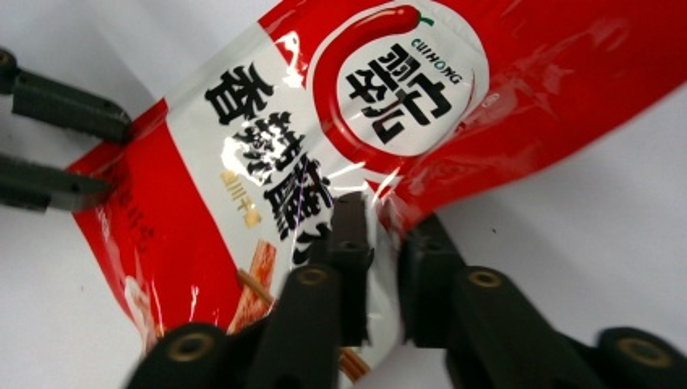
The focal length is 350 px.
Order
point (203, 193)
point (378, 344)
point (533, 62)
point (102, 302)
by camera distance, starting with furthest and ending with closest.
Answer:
1. point (102, 302)
2. point (203, 193)
3. point (533, 62)
4. point (378, 344)

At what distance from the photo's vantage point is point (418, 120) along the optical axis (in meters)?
0.117

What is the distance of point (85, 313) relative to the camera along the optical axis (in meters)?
0.158

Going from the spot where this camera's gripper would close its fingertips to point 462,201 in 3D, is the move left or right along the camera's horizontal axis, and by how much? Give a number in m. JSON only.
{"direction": "right", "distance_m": 0.036}

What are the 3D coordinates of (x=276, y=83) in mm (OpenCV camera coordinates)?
(-28, -46, 145)

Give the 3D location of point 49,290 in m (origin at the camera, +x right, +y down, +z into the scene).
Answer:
(-0.139, 0.045, 0.165)

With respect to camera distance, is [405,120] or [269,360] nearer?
[269,360]

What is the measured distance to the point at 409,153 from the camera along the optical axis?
11.4 cm

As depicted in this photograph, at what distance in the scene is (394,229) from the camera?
92mm

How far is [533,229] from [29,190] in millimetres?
182

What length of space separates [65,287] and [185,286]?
0.290 ft

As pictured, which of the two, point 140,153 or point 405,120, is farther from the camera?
point 140,153

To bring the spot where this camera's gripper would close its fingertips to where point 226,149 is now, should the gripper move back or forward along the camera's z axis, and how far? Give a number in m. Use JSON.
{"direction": "forward", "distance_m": 0.028}

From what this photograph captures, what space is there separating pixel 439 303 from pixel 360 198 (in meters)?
0.039

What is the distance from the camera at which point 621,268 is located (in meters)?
0.118

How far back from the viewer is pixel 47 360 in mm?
158

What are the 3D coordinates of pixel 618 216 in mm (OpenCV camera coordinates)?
(95, 8, 121)

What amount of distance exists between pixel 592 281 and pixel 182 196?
0.497 feet

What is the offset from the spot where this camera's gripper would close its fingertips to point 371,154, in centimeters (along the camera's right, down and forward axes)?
(0.1, -2.0, 0.5)

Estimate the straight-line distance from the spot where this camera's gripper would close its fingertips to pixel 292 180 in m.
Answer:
0.030

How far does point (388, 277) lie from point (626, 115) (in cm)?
8.3

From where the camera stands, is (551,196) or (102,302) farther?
(102,302)

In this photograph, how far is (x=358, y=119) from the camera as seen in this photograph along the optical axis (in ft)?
0.410

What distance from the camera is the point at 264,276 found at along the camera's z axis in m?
0.110

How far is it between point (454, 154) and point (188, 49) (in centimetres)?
14.2

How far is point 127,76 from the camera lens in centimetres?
17.8

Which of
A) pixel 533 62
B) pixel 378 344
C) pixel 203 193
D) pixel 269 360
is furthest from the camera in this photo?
pixel 203 193
